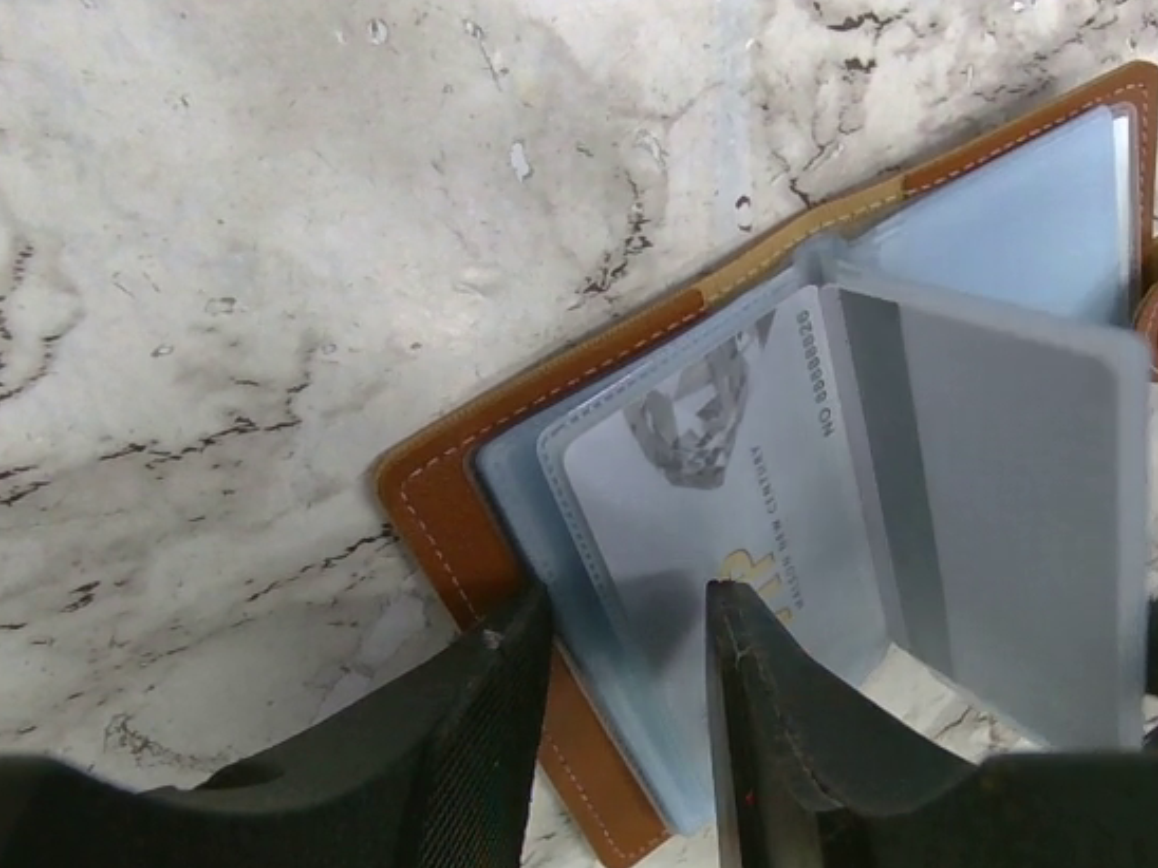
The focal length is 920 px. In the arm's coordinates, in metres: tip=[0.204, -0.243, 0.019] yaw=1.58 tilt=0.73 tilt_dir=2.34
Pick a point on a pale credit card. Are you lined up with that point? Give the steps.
Pale credit card: at (698, 476)
Spot straight below the gripper: (625, 600)
Offset right in the picture ≈ 0.013 m
Offset up in the picture ≈ 0.020 m
Picture right, in the arm's axes = (cos(yaw), sin(yaw)) = (cos(1.58), sin(1.58)) = (-0.009, 1.000)
Picture up, in the arm's axes = (-sin(yaw), cos(yaw)) = (-1.000, -0.009)
Move = offset right × picture right + offset up × picture up = 0.013 × (-0.009, 1.000) + 0.020 × (-1.000, -0.009) = (-0.020, 0.013) m
Goal = tip + move = (0.204, -0.243) + (-0.020, 0.013) = (0.184, -0.230) m
Length of the move = √((-0.020)² + 0.013²) = 0.024 m
Lined up (within 0.02 m)? 0.024 ≥ 0.02, so no
